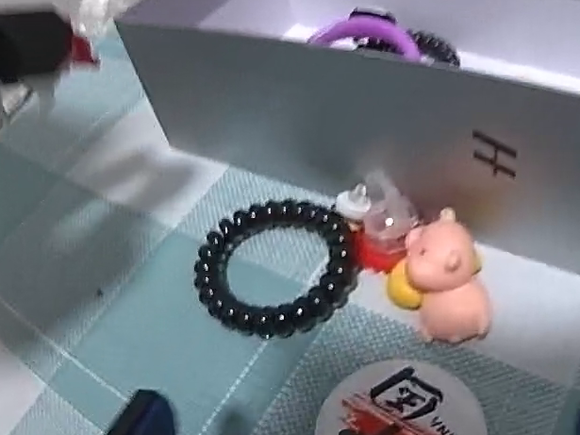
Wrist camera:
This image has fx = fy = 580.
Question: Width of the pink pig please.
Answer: 1.9 cm

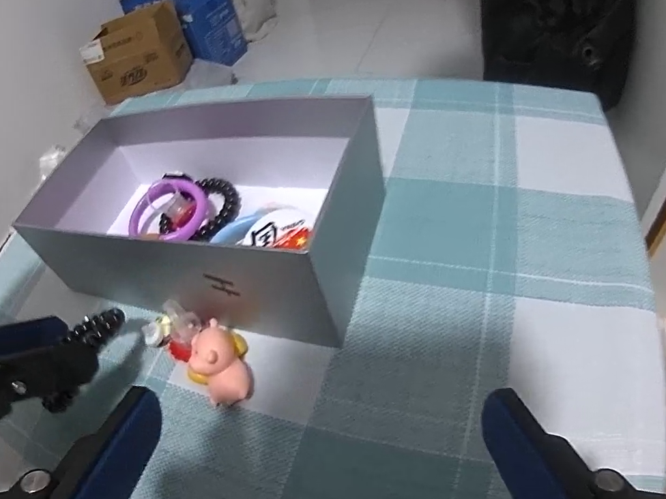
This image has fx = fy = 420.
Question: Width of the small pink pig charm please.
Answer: 1.8 cm

